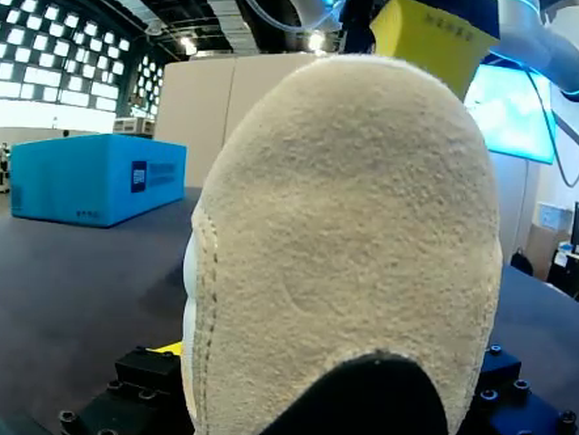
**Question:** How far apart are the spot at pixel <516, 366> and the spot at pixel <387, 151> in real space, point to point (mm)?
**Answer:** About 80 mm apart.

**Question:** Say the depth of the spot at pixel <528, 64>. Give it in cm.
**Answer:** 29.9 cm from the camera.

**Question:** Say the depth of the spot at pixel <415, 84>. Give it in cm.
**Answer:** 4.6 cm or so.

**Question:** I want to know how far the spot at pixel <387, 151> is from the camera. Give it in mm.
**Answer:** Somewhere near 46 mm.

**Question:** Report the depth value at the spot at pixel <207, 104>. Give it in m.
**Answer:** Close to 2.363 m.

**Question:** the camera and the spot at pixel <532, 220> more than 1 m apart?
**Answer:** yes

